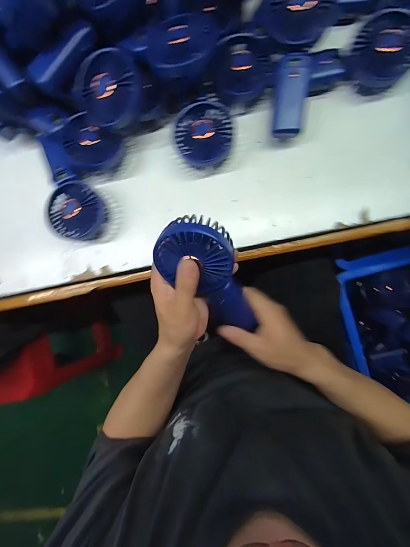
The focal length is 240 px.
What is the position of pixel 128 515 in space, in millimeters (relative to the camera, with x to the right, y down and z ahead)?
(-68, 214, 213)

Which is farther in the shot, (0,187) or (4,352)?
(4,352)

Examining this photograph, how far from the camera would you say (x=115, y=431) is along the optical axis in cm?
34.5

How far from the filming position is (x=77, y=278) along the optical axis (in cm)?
40.3

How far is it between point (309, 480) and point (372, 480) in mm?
56

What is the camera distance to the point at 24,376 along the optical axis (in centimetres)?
73.4

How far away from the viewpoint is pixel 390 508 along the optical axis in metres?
0.193

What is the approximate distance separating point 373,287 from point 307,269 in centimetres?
21.4

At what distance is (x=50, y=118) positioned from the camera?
35.4 cm

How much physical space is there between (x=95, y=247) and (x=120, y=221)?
59 mm

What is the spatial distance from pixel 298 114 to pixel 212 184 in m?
0.146

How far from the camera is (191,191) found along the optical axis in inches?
14.82

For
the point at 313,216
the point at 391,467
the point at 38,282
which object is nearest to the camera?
the point at 391,467

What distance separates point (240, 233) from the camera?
1.203 feet

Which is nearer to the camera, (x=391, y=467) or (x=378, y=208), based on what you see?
(x=391, y=467)

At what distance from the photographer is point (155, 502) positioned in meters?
0.218

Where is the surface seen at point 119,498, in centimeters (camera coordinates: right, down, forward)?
(-8.2, 21.6, 23.1)

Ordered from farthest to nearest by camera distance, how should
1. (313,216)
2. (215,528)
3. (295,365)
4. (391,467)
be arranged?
(313,216) > (295,365) > (391,467) > (215,528)

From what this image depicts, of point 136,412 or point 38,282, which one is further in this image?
point 38,282

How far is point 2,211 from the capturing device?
1.395ft

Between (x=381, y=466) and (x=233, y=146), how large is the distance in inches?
16.42

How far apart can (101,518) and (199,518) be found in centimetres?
9.3

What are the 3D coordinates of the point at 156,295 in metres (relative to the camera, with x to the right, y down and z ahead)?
(-0.057, 0.026, 0.285)
